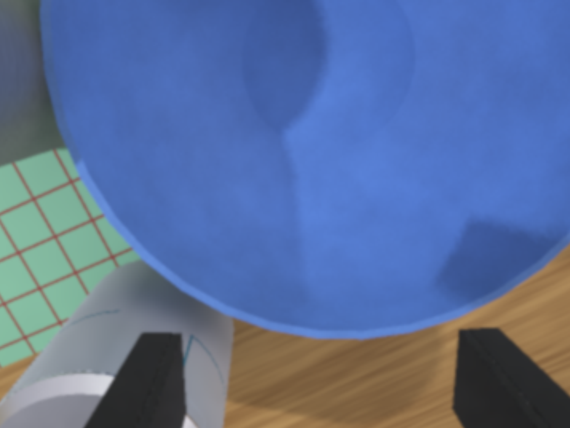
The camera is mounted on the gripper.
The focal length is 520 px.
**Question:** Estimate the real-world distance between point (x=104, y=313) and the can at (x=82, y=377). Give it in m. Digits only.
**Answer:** 0.042

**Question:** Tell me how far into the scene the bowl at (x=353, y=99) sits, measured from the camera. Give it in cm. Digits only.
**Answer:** 23.3

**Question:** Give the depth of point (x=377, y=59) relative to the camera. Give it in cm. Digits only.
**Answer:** 22.9

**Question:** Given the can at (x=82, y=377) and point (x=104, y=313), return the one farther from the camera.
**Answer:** point (x=104, y=313)

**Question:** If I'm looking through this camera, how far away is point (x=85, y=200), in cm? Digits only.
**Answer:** 24.3

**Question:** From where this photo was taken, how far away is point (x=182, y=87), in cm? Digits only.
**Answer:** 21.5

